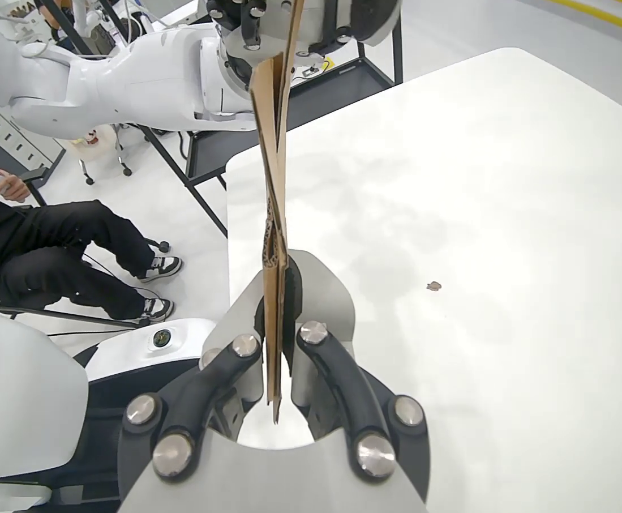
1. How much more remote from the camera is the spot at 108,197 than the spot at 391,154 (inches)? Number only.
45.0
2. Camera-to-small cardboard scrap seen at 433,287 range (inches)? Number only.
12.1
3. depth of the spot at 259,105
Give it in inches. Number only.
3.0
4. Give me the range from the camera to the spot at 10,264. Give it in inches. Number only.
29.0
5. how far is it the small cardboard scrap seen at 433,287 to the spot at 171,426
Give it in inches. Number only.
11.7
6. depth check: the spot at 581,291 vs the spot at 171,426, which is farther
spot at 581,291
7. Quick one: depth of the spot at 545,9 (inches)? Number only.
57.3
